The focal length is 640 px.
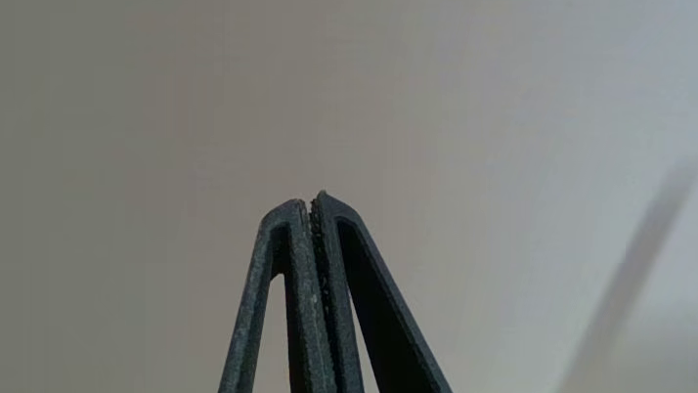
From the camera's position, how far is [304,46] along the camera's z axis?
1.534ft

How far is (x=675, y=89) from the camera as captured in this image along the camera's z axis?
0.515 m

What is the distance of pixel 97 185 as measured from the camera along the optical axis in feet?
1.688

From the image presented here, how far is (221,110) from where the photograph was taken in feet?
1.603

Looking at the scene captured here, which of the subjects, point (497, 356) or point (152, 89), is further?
point (497, 356)

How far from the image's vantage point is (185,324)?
1.977 feet

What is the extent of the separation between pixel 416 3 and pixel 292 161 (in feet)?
0.491

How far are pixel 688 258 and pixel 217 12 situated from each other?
457 mm

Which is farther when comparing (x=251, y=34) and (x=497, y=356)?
(x=497, y=356)

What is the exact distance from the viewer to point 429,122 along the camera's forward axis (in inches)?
20.03

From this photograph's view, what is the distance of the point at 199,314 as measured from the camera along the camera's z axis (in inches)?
23.53

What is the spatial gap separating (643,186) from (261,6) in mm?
341

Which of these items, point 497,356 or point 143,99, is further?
point 497,356

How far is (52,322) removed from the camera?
59.1 cm

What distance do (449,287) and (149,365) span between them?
12.29 inches

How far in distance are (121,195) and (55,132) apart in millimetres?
74

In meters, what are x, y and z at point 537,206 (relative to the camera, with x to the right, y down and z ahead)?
(0.153, 0.010, 0.560)

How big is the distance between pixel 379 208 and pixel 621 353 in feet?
1.005

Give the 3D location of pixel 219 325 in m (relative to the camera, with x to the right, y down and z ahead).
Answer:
(-0.128, 0.126, 0.607)

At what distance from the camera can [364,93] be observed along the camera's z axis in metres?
0.491

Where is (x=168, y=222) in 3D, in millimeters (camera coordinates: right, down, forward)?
(-158, 22, 539)
